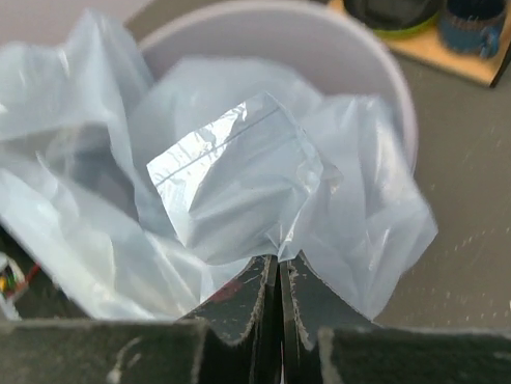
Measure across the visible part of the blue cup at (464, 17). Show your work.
True span ≈ 7.8 cm
Edges: (442, 13), (503, 26)
Span in pixels = √((503 − 442)² + (26 − 13)²) = 62 px
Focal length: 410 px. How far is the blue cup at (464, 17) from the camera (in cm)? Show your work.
Depth = focal length × true span ÷ span in pixels = 410 × 7.8 ÷ 62 = 51.6 cm
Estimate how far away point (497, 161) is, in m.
0.51
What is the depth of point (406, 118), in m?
0.25
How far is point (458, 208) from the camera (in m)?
0.50
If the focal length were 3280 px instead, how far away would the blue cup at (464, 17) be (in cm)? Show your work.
Depth = focal length × true span ÷ span in pixels = 3280 × 7.8 ÷ 62 = 412.6 cm
